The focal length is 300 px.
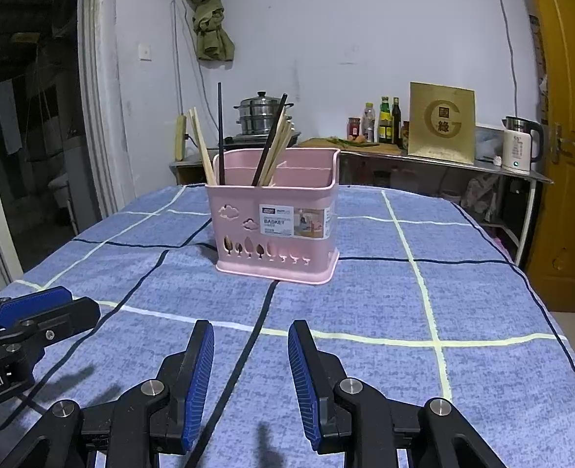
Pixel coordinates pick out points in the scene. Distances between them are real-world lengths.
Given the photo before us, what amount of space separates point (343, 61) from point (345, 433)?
176.6 centimetres

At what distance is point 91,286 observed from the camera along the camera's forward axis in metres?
0.332

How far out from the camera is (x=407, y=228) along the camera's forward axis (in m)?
0.486

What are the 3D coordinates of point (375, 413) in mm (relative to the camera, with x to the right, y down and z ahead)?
(24, 46, 66)

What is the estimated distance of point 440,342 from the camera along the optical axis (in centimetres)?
23.8

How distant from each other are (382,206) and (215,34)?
1.574m

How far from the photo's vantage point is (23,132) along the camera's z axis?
6.536 ft

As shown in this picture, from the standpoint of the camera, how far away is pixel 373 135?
155.5 cm

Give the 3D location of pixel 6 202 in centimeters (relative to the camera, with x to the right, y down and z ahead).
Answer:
(-294.6, -40.9, 214.5)

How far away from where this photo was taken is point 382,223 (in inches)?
19.86

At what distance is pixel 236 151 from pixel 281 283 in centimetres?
19.1

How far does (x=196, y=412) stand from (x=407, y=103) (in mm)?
1734

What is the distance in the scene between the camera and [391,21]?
129.5cm

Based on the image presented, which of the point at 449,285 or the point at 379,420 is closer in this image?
the point at 379,420

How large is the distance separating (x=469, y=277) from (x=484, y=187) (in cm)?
125.4

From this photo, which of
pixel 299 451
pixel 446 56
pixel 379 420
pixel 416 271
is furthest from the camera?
pixel 446 56

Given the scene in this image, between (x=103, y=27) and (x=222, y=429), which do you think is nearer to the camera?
(x=222, y=429)

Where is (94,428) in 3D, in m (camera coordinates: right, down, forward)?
(-0.049, 0.051, 0.054)

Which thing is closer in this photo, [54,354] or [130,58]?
[54,354]

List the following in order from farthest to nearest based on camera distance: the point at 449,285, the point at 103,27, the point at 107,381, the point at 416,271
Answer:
the point at 103,27
the point at 416,271
the point at 449,285
the point at 107,381

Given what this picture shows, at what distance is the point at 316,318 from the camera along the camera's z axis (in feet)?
0.920

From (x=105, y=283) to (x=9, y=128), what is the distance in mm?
2648

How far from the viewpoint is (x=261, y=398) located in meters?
0.196
